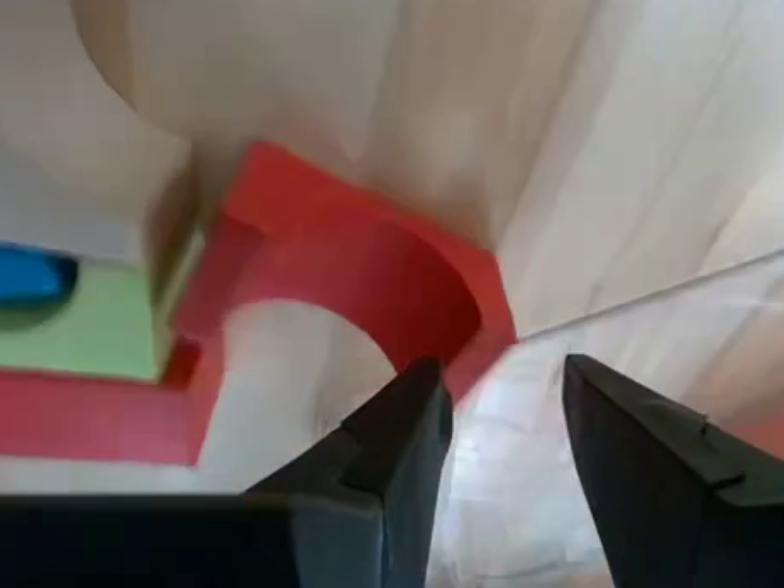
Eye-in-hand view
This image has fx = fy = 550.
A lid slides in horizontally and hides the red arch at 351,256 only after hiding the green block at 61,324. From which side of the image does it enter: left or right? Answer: left
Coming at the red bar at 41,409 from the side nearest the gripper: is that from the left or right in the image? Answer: right
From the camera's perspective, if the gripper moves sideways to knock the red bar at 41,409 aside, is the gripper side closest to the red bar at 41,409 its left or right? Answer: left
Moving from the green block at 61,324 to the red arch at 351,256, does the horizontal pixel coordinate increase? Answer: yes
